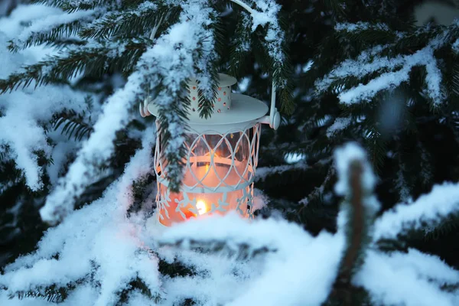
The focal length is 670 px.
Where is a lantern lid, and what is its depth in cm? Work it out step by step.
Pixel: (229, 118)
Edge pixels: (153, 115), (268, 109)
Apparent size = sqrt((268 - 153)^2 + (115 - 109)^2) = 115 px
Physical size: about 9.5 cm
Distance = focal length * physical size / apparent size = 670 * 9.5 / 115 = 55.3 cm
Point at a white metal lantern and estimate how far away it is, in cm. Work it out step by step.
Pixel: (215, 156)
Edge pixels: (183, 220), (244, 95)
Apparent size = sqrt((244 - 183)^2 + (220 - 95)^2) = 139 px
Physical size: about 12.0 cm
Distance = focal length * physical size / apparent size = 670 * 12.0 / 139 = 57.8 cm
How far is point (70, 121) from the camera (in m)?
0.65
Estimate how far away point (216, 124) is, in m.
0.53
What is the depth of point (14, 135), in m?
0.57
